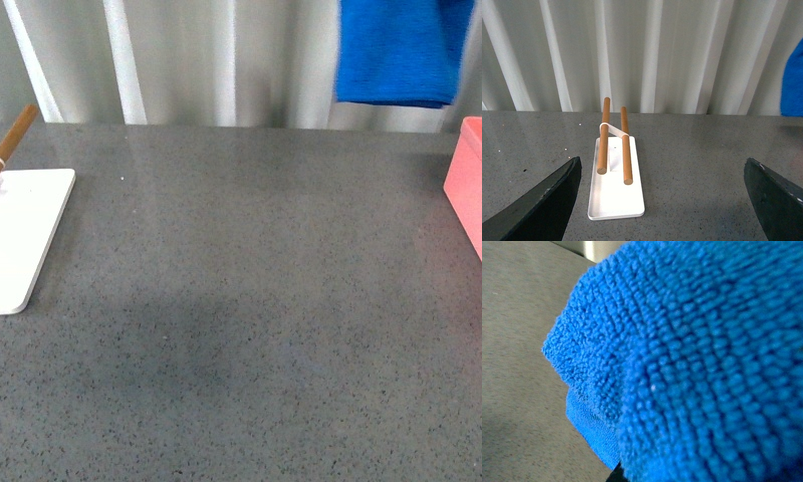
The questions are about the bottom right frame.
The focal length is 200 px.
### Give me the range from the camera to the towel at [693, 371].
approx. 5.6 cm

### distance camera the surface at [487, 393]
approx. 35.2 cm

### Identify the one closer to the camera: the surface at [760, 295] or the surface at [493, 372].
the surface at [760, 295]

### distance camera the surface at [546, 348]
approx. 8.7 cm

### how much deeper in the frame is the surface at [526, 426] than the surface at [655, 301]
approx. 29.0 cm

### Give an estimate of the distance between the towel at [693, 371] and the surface at [760, 295].
approx. 2.8 cm

